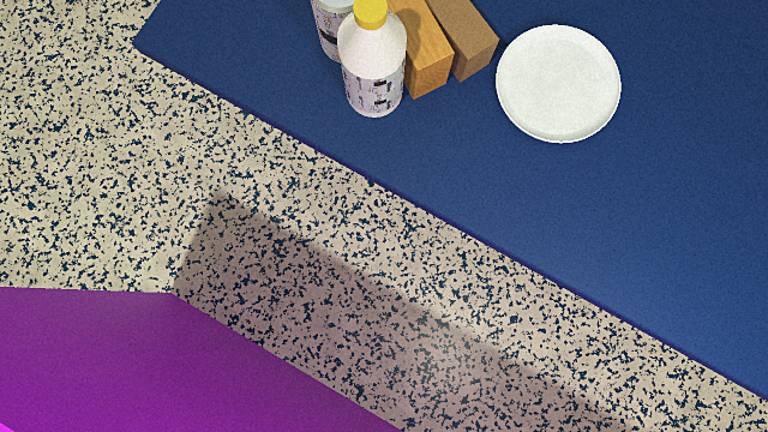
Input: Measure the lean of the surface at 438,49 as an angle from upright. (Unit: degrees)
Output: 90
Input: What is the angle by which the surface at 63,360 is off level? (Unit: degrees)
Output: 90
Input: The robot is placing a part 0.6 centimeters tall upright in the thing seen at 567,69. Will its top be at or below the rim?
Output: yes
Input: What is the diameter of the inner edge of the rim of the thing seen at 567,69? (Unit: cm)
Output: 14.6
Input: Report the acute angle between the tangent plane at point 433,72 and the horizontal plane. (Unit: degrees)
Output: 90
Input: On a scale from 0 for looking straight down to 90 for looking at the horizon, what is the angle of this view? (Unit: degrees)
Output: 9
